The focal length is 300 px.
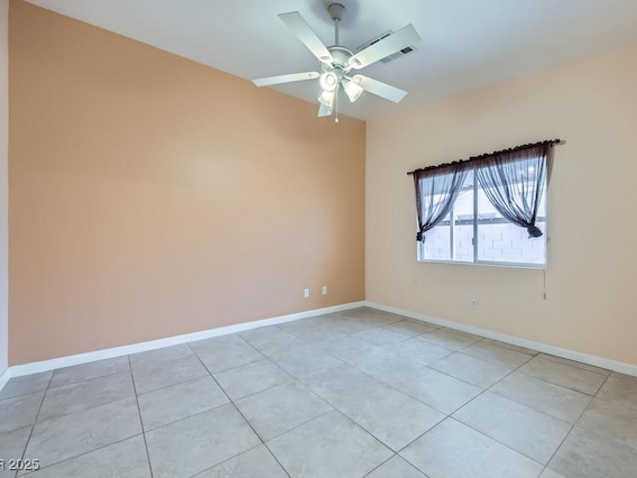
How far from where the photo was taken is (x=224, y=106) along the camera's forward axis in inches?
148

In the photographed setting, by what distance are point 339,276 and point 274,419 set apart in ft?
9.76

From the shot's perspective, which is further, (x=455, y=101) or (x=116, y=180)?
(x=455, y=101)

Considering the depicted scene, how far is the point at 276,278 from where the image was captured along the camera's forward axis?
4220mm

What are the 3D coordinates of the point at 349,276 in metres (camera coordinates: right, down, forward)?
(0.55, 0.64, 5.02)

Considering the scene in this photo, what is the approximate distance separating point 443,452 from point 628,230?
2.73 metres

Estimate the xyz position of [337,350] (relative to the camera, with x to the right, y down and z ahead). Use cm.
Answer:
(22, 122, 323)

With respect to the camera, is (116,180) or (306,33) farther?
(116,180)

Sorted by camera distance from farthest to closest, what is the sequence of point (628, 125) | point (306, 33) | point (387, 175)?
1. point (387, 175)
2. point (628, 125)
3. point (306, 33)

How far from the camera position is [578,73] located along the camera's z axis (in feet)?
9.57

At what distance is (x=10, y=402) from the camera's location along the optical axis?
7.68 ft

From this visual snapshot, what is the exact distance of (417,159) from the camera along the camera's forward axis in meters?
4.39

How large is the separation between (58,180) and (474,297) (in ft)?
15.5

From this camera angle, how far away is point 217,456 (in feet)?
5.68

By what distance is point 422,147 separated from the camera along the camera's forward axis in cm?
434

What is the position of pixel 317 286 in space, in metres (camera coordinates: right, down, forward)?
(0.01, 0.75, 4.64)

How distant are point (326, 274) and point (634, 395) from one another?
139 inches

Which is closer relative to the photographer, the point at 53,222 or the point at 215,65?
the point at 53,222

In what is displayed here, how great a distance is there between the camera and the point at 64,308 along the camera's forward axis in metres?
2.93

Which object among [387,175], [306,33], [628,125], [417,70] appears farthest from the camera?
[387,175]

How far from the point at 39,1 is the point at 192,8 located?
133 cm

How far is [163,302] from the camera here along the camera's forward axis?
341 centimetres

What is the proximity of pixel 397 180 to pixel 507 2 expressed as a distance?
101 inches
